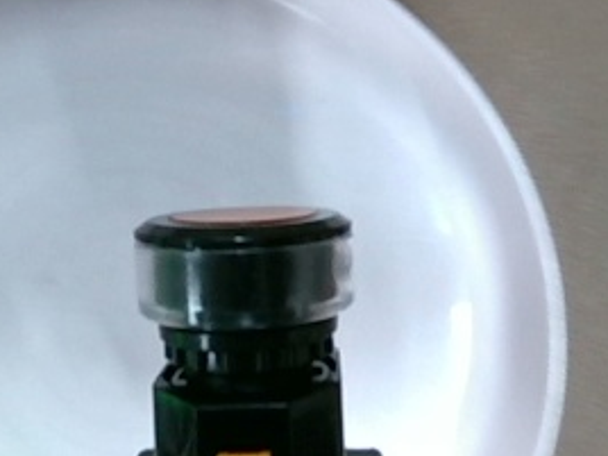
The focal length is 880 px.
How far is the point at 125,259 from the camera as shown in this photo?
0.623 feet

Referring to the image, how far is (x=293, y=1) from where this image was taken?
176 millimetres

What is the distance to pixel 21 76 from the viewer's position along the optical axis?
18.3 centimetres

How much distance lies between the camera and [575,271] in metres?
0.194

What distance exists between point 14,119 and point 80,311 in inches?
1.72

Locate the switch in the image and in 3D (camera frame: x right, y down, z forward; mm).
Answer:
(243, 380), at (-9, 22, 132)

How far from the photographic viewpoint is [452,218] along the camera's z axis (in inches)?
7.32

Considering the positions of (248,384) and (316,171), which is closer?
(248,384)

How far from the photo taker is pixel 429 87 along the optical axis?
17.8 cm

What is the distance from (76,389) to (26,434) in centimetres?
1.6

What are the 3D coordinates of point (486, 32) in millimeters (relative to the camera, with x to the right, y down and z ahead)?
(39, -42, 185)

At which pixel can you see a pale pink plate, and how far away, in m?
(107, 105), 0.184 m

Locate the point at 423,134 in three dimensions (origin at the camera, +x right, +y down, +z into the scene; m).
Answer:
(0.025, -0.020, 0.182)

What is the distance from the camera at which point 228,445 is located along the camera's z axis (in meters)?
0.131

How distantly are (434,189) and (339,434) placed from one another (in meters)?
0.066

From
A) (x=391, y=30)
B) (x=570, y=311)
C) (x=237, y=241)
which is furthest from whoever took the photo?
(x=570, y=311)

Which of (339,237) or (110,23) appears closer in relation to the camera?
(339,237)

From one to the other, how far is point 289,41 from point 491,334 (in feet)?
0.247

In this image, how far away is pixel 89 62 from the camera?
18.2 cm
